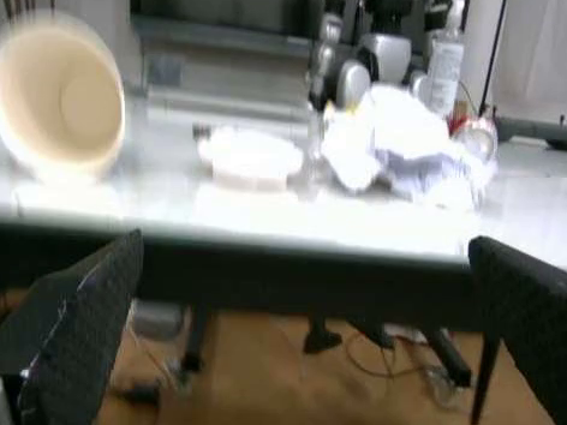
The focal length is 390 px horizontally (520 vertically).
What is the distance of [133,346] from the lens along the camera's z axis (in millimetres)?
1501

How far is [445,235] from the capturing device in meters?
0.288

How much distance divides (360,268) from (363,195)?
114mm

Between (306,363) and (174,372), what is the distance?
1.786ft

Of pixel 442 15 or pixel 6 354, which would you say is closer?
pixel 6 354

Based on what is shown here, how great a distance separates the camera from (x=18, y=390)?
6.6cm

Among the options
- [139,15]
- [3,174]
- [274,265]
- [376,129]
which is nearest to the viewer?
[274,265]

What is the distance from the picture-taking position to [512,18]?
214.1cm

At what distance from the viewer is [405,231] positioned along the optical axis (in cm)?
28.4

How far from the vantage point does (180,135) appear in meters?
0.515

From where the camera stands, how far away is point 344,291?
0.839 ft

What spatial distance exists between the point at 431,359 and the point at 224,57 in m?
1.829

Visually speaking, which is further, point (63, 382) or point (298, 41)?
point (298, 41)

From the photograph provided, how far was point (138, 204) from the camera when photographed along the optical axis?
278 mm

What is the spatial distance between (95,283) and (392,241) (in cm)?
20.9

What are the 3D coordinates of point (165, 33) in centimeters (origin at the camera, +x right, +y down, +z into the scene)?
(-72.2, -82.2, 238.4)

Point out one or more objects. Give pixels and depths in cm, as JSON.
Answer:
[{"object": "cup", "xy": [60, 94], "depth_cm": 30.2}]

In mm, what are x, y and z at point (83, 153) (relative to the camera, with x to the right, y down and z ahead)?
(-162, -36, 309)
